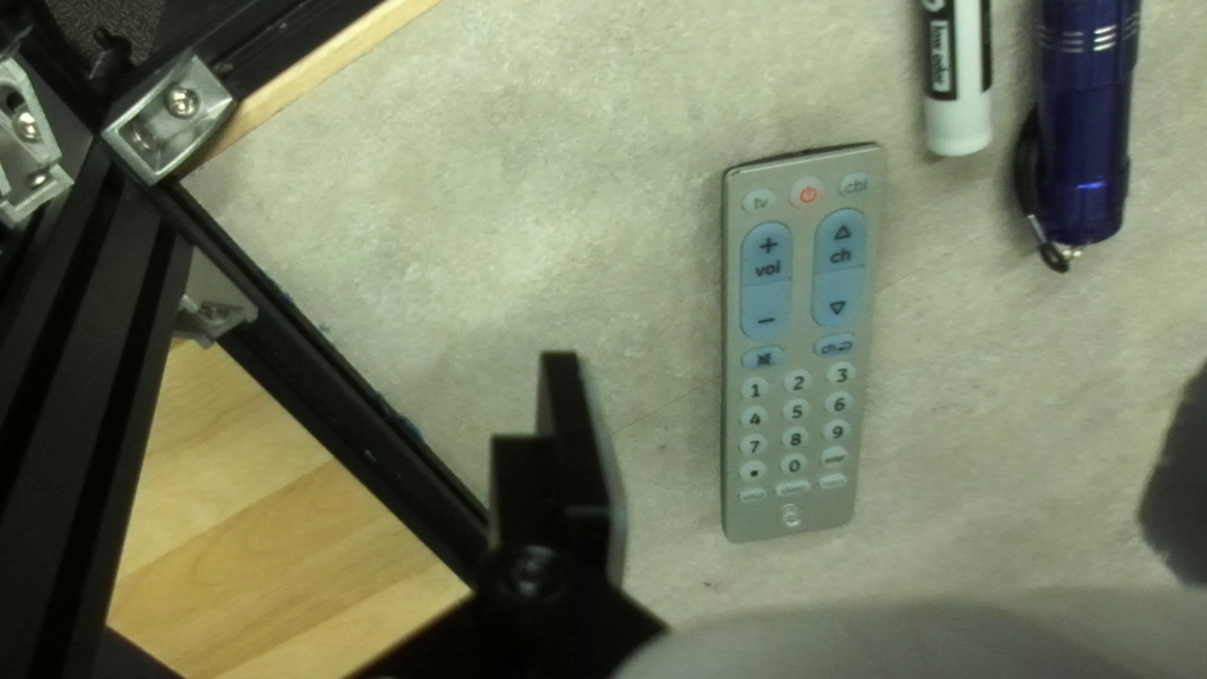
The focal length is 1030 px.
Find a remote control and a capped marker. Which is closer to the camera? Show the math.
Remote control: at (800, 343), depth ~ 33.6 cm
Capped marker: at (956, 11), depth ~ 27.9 cm
Depths: 27.9 < 33.6
Answer: capped marker
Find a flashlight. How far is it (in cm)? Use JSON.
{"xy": [1083, 98], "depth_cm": 29.4}
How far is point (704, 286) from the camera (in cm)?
34.7
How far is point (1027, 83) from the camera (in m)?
0.314
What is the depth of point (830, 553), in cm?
43.7
